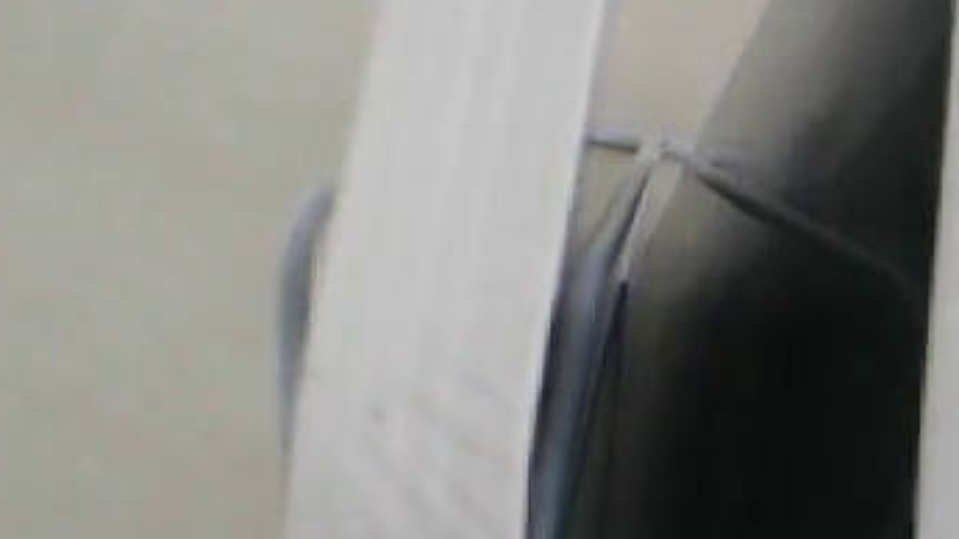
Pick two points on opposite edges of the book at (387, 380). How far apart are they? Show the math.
Physical span: about 1.6 cm
Edge pixels: (302, 371), (537, 397)
Span in the image = sqrt((537 - 302)^2 + (397 - 371)^2) = 236 px
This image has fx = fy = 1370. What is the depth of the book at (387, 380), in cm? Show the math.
Depth = focal length * physical span / span in the image = 1370 * 1.6 / 236 = 9.3 cm
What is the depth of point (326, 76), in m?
0.34
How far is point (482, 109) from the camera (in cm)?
9.7
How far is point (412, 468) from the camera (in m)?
0.09
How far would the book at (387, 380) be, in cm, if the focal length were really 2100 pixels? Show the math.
Depth = focal length * physical span / span in the image = 2100 * 1.6 / 236 = 14.2 cm
